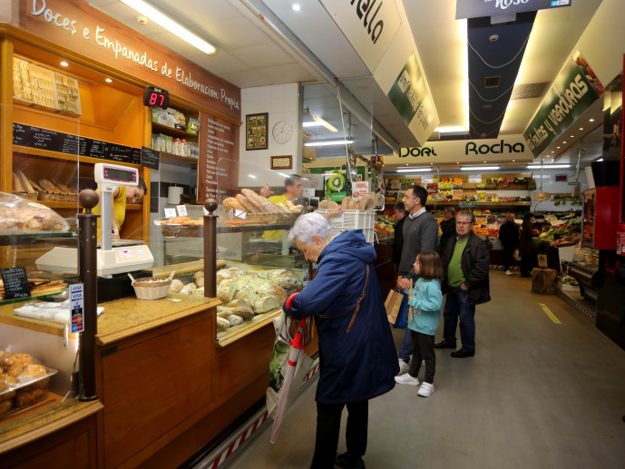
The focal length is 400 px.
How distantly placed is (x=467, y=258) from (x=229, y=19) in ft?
12.4

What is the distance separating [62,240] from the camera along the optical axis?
1629 mm

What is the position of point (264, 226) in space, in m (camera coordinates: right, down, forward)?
(-0.43, -0.07, 3.46)

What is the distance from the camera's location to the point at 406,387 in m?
3.98

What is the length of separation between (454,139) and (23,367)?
46.0 feet

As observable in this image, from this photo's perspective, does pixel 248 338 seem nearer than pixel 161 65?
Yes

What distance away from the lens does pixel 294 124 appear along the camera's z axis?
232 inches

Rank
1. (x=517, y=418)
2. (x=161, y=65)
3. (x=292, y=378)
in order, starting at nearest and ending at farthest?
(x=292, y=378) < (x=517, y=418) < (x=161, y=65)

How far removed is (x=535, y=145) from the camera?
11397 millimetres

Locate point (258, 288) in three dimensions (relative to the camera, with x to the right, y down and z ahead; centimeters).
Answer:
(-46, 45, 333)

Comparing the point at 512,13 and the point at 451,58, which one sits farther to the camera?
the point at 451,58

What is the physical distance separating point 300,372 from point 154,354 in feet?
3.20

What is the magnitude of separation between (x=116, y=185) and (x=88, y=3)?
9.51 ft

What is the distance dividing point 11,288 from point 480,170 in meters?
15.8

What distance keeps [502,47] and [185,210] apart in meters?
5.37

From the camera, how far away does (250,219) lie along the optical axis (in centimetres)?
342

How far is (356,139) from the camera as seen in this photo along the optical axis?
8656mm

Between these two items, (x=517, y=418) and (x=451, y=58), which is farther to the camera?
(x=451, y=58)

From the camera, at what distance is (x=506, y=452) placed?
295 cm

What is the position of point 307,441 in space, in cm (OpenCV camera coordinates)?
(-4, 148, 292)

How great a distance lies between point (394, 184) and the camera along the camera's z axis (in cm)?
1524

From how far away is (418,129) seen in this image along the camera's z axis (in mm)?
9573

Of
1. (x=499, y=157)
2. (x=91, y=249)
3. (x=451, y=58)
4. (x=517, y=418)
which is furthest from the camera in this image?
(x=499, y=157)
